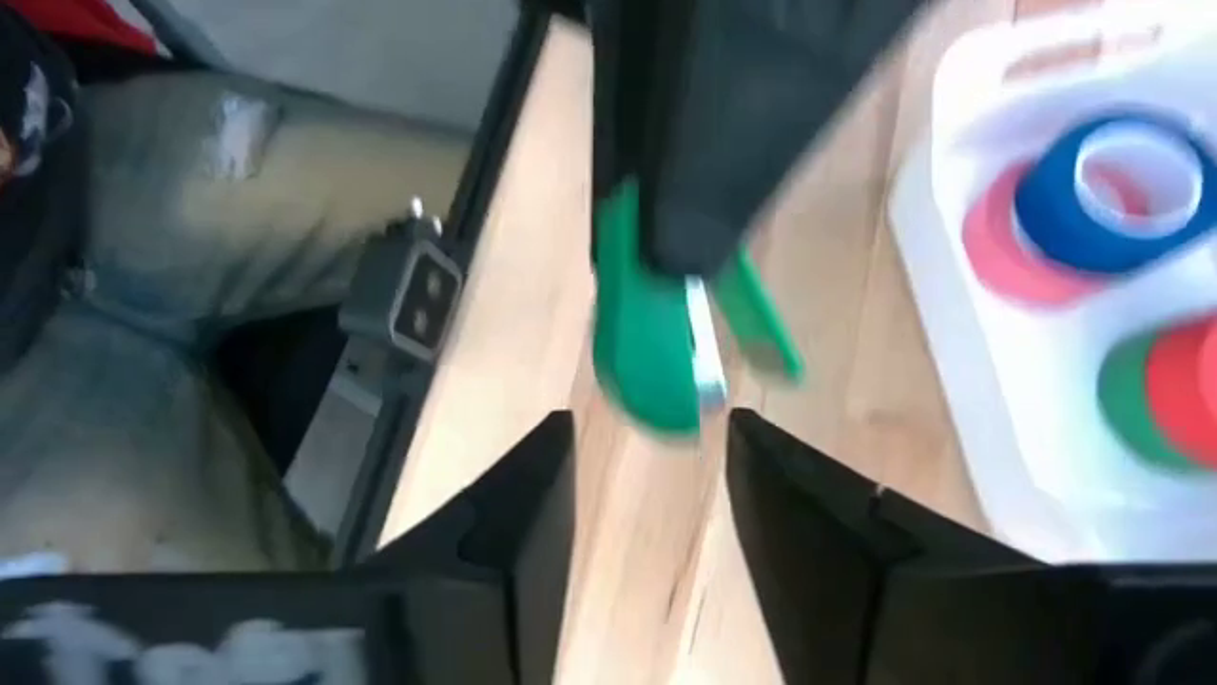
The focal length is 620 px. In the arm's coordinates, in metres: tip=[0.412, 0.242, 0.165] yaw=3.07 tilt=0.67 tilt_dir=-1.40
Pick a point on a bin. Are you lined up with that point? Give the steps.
Bin: at (932, 229)
Spot straight below the gripper: (665, 446)
Error right in the image ≈ 0.094 m
Error up in the image ≈ 0.098 m
Image right, in the arm's axes = (cos(yaw), sin(yaw)) = (cos(3.07), sin(3.07)) = (-0.997, 0.072)
Image up, in the arm's axes = (-sin(yaw), cos(yaw)) = (-0.072, -0.997)
Move = error right · image right + error up · image up = 0.094 · (-0.997, 0.072) + 0.098 · (-0.072, -0.997) = (-0.101, -0.091) m
Target = tip + move = (0.412, 0.242) + (-0.101, -0.091) = (0.311, 0.151) m
Length of the move = √((-0.101)² + (-0.091)²) = 0.136 m
Lined up (within 0.02 m)? 0.136 ≥ 0.02, so no
